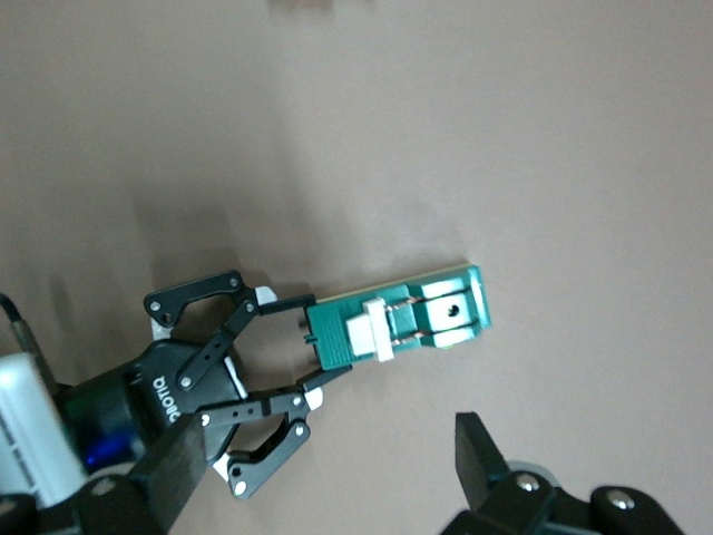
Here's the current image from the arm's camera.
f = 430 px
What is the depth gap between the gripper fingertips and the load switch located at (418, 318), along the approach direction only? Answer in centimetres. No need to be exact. 12 cm.
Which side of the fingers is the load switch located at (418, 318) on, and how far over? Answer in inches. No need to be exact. 2 in right, approximately.
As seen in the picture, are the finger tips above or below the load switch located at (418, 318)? The finger tips appear below the load switch located at (418, 318) in the picture.
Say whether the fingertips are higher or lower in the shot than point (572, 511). In the shot, the fingertips appear higher than point (572, 511).
